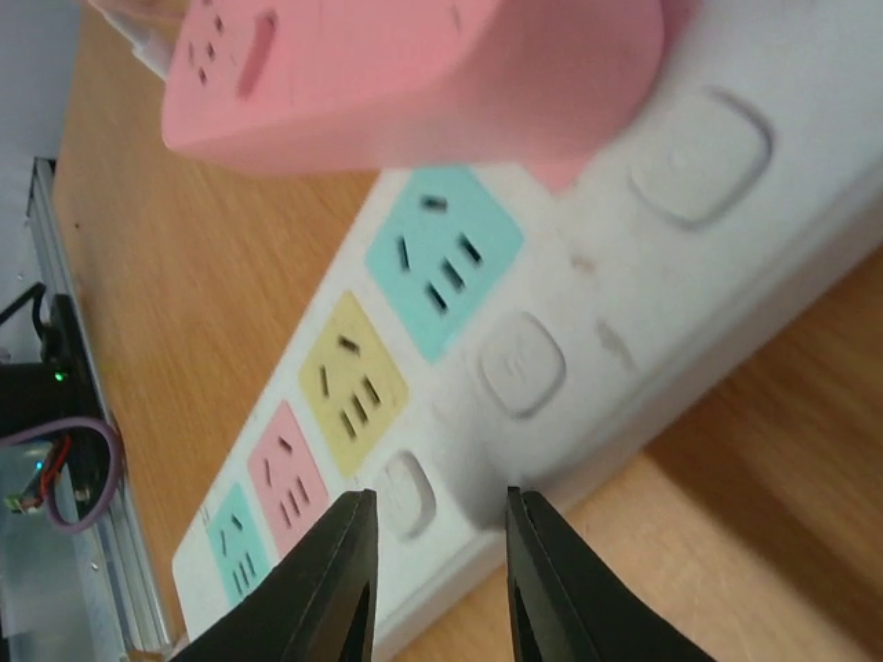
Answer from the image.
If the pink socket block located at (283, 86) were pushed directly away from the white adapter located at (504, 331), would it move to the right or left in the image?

left

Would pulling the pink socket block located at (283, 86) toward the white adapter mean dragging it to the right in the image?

yes

